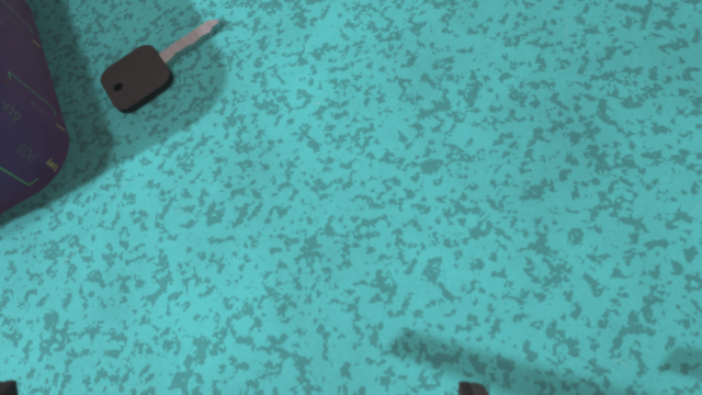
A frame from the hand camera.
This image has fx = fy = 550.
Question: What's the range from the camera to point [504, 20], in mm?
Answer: ~196 millimeters

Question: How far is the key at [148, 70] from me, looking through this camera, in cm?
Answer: ~21.9 centimeters

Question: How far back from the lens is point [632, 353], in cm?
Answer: ~14.3 centimeters

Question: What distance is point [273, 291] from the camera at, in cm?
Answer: ~17.1 centimeters

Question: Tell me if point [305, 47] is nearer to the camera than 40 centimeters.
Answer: yes

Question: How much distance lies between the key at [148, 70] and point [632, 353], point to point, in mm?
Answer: ~193 millimeters

